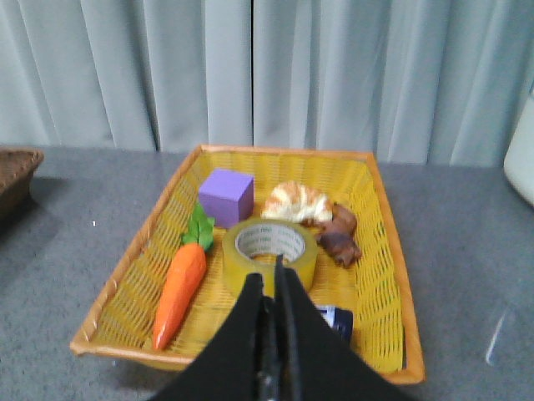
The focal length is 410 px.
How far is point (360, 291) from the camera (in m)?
0.474
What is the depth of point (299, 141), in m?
0.797
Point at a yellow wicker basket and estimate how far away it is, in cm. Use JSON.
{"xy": [125, 276], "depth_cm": 42.6}
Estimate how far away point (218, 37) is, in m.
0.704
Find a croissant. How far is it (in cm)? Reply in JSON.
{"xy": [296, 203], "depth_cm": 55.7}
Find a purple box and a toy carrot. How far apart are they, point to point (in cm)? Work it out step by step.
Purple box: pixel (226, 196), depth ≈ 53.6 cm
Toy carrot: pixel (179, 288), depth ≈ 44.2 cm
Difference in the image plane ≈ 10.5 cm
Depth difference = 53.6 - 44.2 = 9.4 cm
Straight-line distance = √(difference in the image plane² + depth difference²) = √(10.5² + 9.4²) = 14.1 cm
